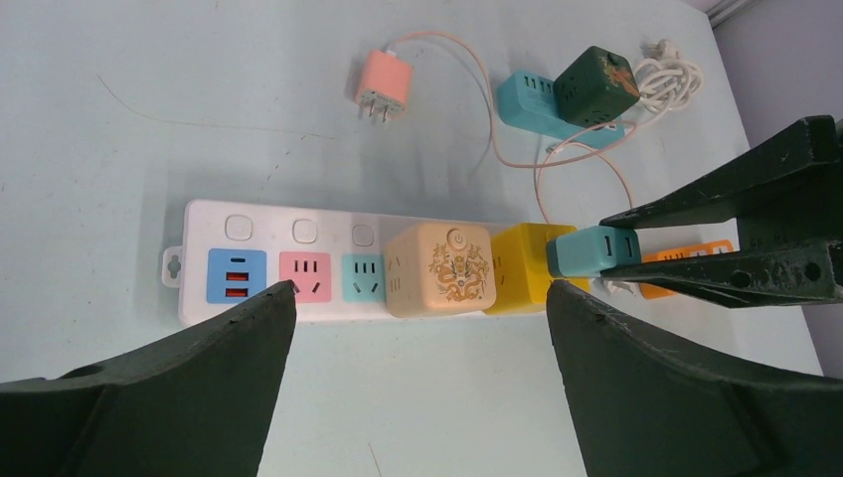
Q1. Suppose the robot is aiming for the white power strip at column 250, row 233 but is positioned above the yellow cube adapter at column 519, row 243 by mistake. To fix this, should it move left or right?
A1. Left.

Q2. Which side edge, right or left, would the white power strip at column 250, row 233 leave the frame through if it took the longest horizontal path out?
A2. Right.

